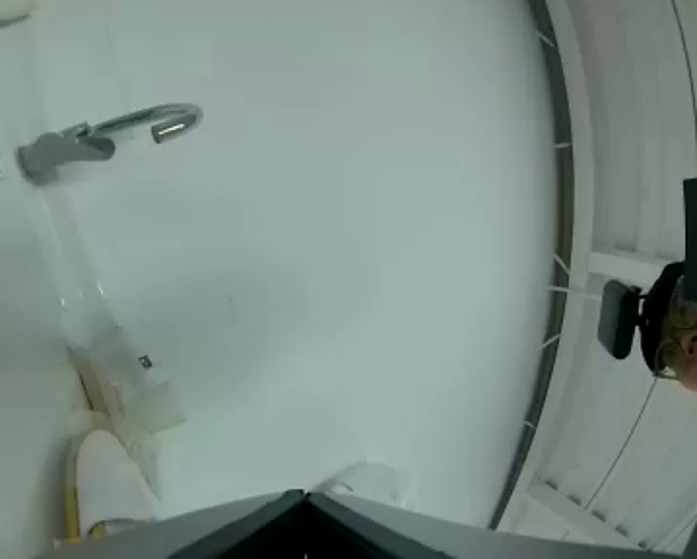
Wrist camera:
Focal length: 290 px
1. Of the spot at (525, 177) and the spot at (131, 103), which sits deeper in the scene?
the spot at (525, 177)
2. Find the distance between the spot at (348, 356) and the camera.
71.6 centimetres
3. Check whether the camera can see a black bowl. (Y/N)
N
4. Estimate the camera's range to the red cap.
There isn't a red cap in this view.
